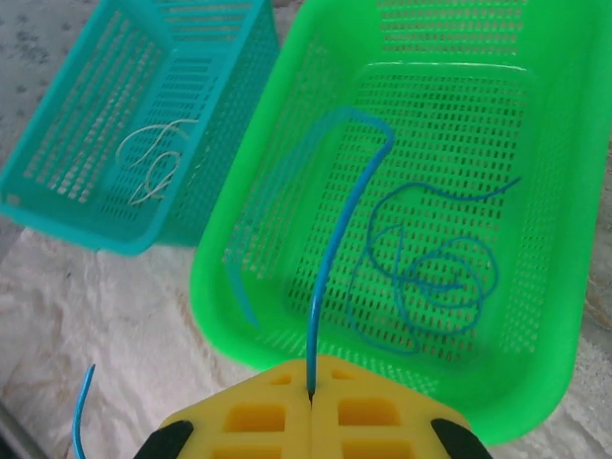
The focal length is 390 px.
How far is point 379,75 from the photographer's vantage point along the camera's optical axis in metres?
0.430

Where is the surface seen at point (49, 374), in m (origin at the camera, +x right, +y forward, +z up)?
(-0.301, 0.447, -0.171)

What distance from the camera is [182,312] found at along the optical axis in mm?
415

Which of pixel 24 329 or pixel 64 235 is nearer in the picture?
pixel 64 235

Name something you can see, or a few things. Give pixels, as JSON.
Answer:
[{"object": "blue cable", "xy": [443, 286]}]

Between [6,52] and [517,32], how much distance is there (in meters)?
0.634

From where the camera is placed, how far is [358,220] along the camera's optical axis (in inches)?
14.81

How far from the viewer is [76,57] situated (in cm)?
47.9

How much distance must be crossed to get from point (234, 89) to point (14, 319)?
41.9 cm

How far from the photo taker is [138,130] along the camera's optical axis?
0.538 meters

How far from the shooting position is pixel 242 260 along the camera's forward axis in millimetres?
339

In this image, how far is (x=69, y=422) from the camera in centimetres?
41.5

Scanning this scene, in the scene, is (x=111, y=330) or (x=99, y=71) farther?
(x=99, y=71)

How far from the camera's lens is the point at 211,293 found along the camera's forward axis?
11.95 inches

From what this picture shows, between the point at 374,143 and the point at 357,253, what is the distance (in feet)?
0.392

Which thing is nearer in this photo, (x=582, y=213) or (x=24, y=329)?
(x=582, y=213)

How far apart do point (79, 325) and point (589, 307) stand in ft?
1.707

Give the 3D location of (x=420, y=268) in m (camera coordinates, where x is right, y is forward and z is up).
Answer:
(0.101, 0.340, -0.035)
